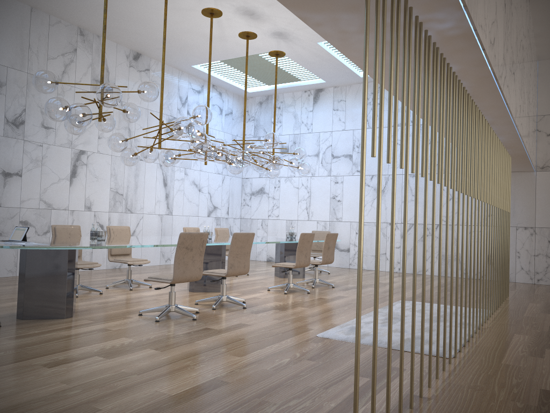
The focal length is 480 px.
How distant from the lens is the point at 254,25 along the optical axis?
367 inches

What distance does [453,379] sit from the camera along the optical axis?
358cm

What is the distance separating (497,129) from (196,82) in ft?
28.1

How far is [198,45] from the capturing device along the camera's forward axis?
10557mm

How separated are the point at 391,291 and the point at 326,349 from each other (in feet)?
6.33

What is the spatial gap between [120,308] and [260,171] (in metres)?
4.19

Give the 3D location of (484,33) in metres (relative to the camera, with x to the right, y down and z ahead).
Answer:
(1.58, -1.30, 3.59)

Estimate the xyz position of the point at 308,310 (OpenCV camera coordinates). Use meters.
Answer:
(0.45, 1.37, 6.31)

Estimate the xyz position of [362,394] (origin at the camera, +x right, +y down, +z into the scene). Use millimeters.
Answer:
(587, 1261, 3201)

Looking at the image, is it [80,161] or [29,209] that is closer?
[29,209]

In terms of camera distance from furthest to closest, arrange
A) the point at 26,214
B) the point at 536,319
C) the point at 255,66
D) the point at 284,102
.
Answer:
1. the point at 284,102
2. the point at 255,66
3. the point at 26,214
4. the point at 536,319

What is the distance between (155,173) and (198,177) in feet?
5.25

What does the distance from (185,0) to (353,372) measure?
7.15 metres

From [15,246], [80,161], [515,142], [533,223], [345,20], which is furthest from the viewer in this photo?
[533,223]

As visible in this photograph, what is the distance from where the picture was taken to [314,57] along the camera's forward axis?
11042mm

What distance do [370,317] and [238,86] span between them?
9.44 m

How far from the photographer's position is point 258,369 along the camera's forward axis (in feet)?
12.1

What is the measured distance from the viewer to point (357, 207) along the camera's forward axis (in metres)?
12.8

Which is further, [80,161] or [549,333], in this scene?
[80,161]

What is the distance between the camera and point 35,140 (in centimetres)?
898

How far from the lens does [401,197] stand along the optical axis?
479 inches

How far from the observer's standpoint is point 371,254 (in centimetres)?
1251

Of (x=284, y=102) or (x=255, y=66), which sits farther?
(x=284, y=102)
